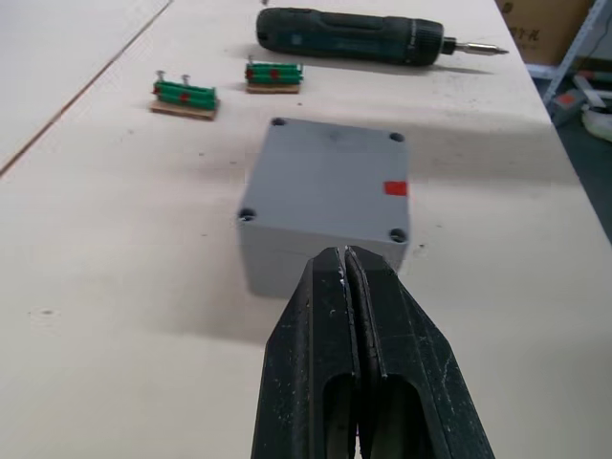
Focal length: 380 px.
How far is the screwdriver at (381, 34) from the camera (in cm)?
31.7
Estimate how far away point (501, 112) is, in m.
0.313
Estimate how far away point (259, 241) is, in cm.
15.4
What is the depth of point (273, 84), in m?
0.307
